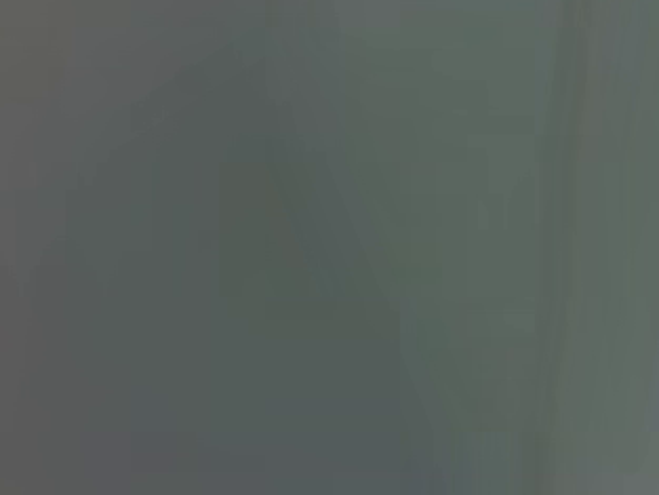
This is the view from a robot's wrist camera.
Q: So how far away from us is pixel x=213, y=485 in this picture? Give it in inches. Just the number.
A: 18.0
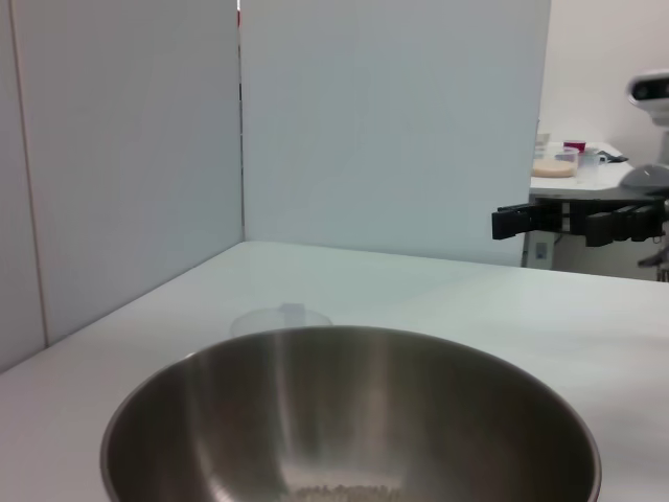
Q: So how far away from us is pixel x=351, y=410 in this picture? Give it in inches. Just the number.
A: 16.0
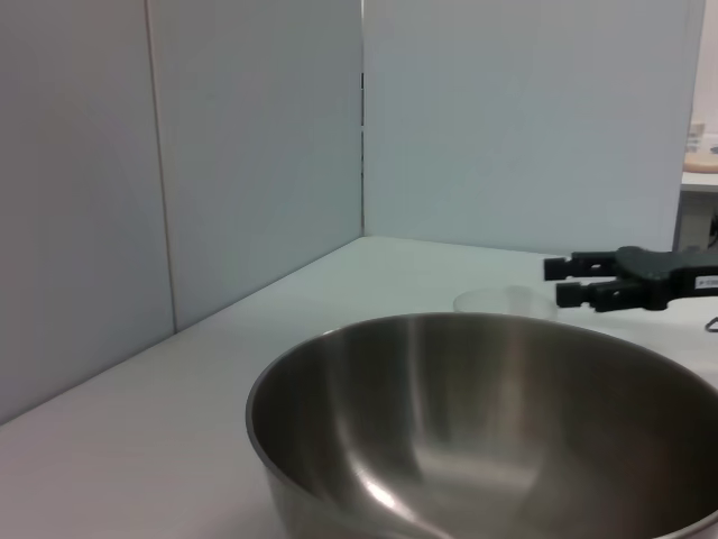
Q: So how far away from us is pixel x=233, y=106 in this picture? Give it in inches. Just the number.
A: 25.8
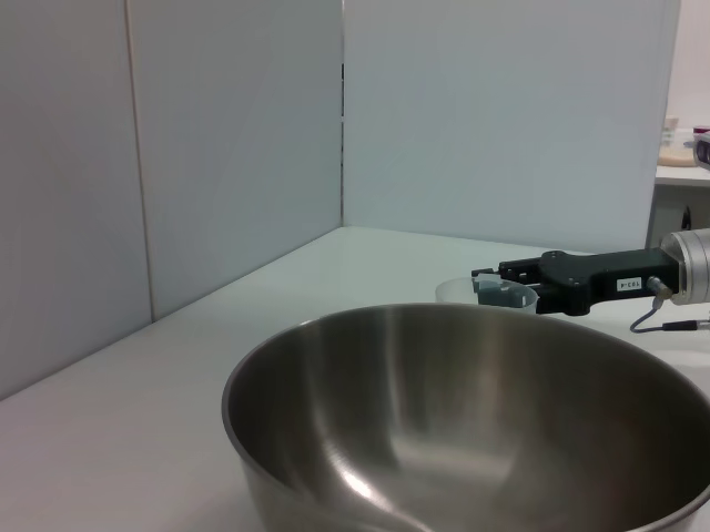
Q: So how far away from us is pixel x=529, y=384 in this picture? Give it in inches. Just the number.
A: 15.9
